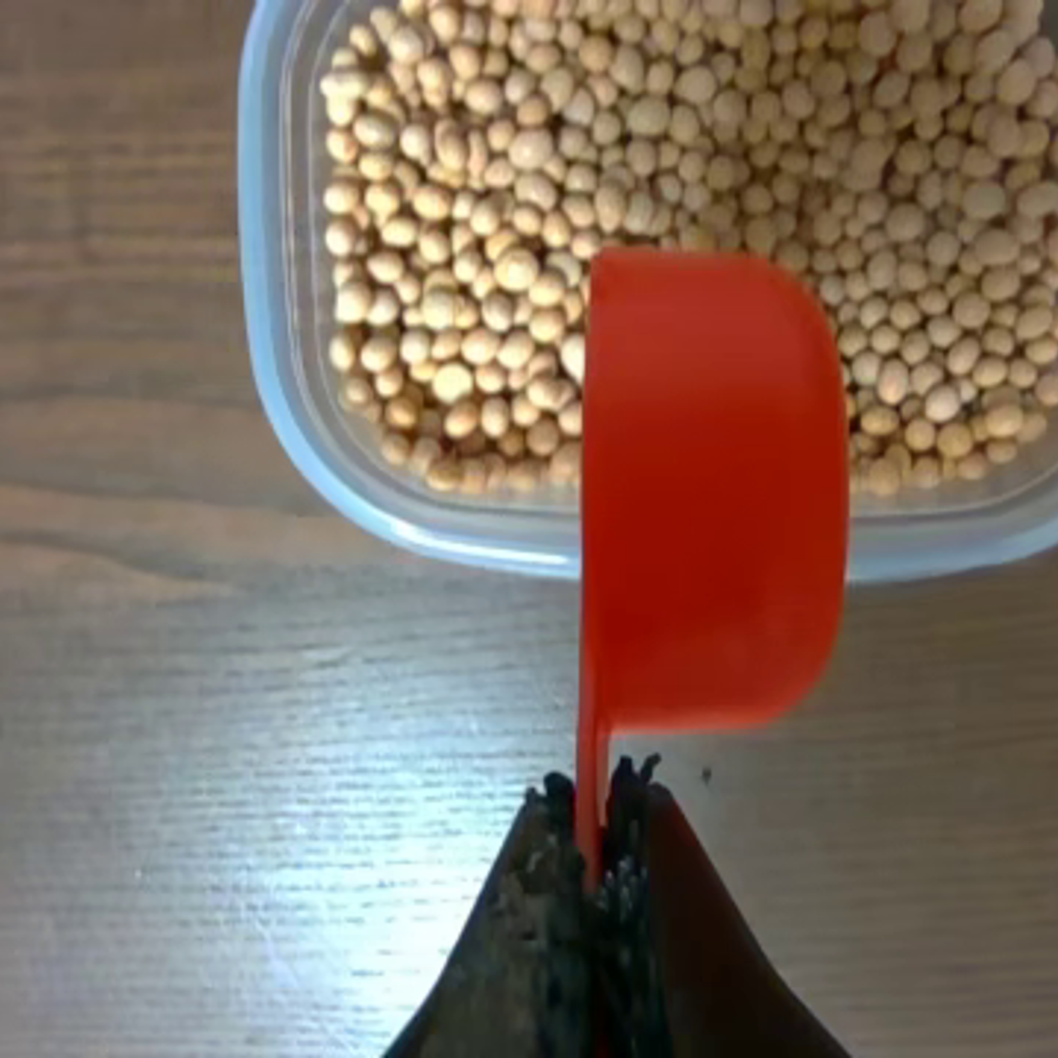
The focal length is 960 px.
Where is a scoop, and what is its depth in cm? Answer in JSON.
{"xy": [712, 501], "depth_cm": 9.0}
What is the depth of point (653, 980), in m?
0.062
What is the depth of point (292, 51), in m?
0.154
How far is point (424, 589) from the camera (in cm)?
24.1
